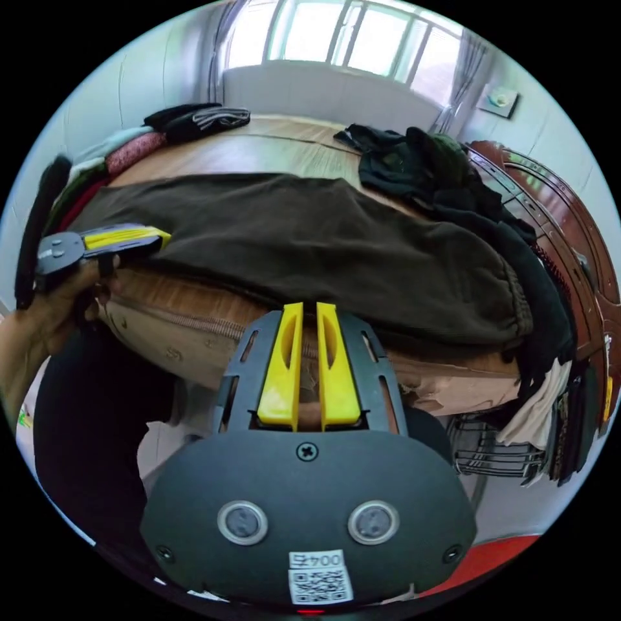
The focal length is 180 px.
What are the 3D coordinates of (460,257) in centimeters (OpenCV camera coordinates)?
(27.5, -10.9, 25.8)

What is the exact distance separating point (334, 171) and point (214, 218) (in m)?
0.402

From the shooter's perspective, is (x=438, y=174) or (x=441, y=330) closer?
(x=441, y=330)

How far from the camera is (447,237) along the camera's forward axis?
0.270 m

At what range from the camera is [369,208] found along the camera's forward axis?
1.066 ft

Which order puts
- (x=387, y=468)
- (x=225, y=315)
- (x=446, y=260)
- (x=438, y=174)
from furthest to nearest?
(x=438, y=174) → (x=446, y=260) → (x=225, y=315) → (x=387, y=468)

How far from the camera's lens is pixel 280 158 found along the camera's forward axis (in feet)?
1.395

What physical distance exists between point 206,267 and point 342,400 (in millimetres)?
215

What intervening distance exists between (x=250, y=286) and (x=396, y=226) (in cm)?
31.3

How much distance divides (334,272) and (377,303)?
7.0cm

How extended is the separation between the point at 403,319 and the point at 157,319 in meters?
0.318

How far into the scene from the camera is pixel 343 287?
0.734ft

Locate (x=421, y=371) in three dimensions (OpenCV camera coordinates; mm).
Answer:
(156, 78, 225)

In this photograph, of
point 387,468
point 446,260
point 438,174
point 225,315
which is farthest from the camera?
point 438,174

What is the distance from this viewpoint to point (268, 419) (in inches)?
2.40

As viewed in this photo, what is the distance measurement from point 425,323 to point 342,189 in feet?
1.056

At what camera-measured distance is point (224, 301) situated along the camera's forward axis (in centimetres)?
20.7

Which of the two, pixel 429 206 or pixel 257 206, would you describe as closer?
pixel 257 206

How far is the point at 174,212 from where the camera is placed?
244mm

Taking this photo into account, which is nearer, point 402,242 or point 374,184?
point 402,242

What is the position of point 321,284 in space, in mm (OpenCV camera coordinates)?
(11, -40, 218)

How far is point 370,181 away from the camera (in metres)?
0.426

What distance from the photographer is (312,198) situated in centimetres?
30.8
